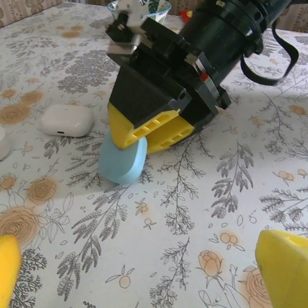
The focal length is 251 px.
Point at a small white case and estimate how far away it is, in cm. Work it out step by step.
Location: (66, 120)
Endpoints: (41, 119), (94, 121)
Apparent span = √((94 − 41)² + (121 − 119)²) = 53 px
Real span ≈ 6.1 cm
Distance from the camera = focal length × real span ÷ apparent span = 251 × 6.1 ÷ 53 = 28.9 cm
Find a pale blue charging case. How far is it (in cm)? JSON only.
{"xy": [123, 163], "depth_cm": 22.2}
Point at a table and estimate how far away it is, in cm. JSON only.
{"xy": [194, 212], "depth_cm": 22.0}
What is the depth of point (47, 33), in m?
0.534
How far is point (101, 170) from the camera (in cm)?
23.2
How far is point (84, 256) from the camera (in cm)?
19.3
